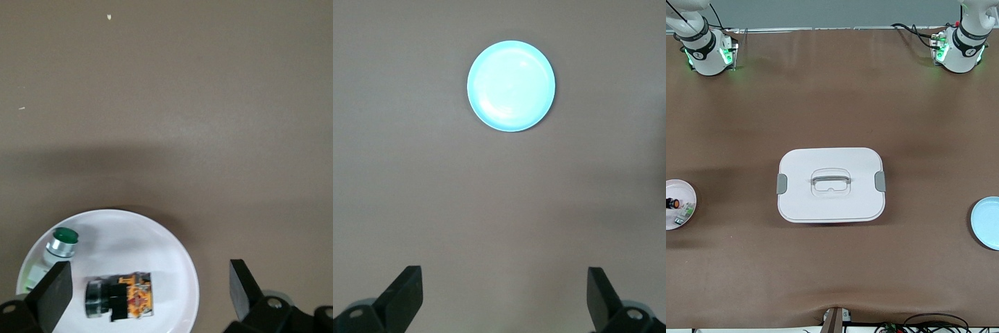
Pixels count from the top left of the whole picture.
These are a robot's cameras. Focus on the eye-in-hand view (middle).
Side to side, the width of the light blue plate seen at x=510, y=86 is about 0.19 meters.
